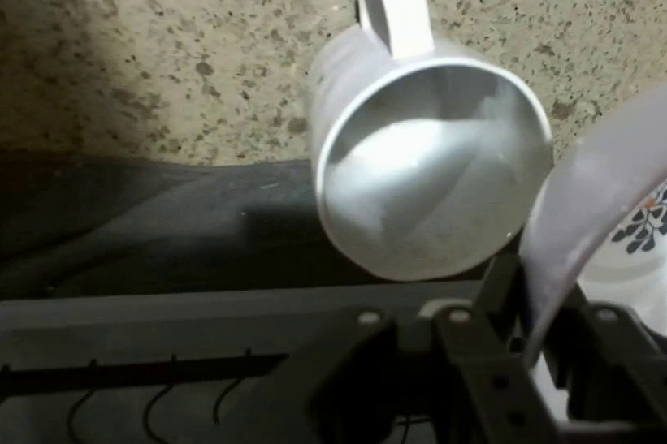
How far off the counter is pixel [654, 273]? 176 mm.
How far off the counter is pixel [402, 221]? 59 mm.
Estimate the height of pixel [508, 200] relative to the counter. 86 mm.
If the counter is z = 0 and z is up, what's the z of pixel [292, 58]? 0 mm.
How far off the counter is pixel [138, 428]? 55 mm.
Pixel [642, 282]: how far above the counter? 177 mm.
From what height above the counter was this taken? 307 mm.
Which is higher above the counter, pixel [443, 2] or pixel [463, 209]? Pixel [463, 209].
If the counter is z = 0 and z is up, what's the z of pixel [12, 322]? 53 mm.
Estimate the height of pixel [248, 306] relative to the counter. 54 mm.
